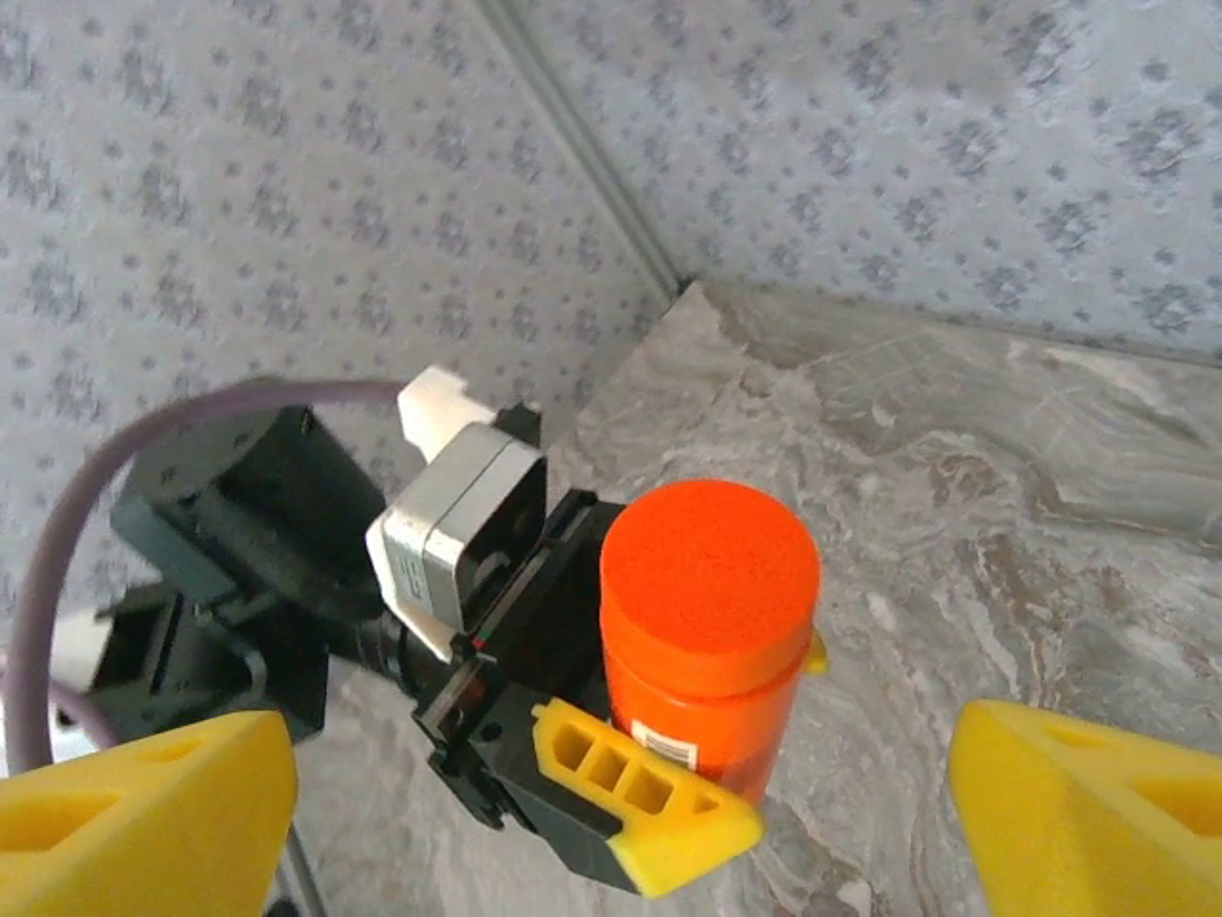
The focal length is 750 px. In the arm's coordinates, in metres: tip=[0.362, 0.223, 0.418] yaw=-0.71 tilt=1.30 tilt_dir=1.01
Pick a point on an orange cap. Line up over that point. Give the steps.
Orange cap: pixel (713, 568)
Going straight down, the gripper lands: below the image
Error right in the image: about -0.002 m
Error up in the image: about 0.059 m
Image right, in the arm's axes = (cos(yaw), sin(yaw)) = (cos(-0.71), sin(-0.71)) = (0.758, -0.652)
Image up, in the arm's axes = (-sin(yaw), cos(yaw)) = (0.652, 0.758)
Move = error right * image right + error up * image up = -0.002 * (0.758, -0.652) + 0.059 * (0.652, 0.758) = (0.037, 0.046) m
Target = tip + move = (0.362, 0.223) + (0.037, 0.046) = (0.399, 0.269) m
Length of the move = sqrt(0.037^2 + 0.046^2) = 0.059 m
Lined up to begin with (within 0.02 m)? 0.059 >= 0.02, so no
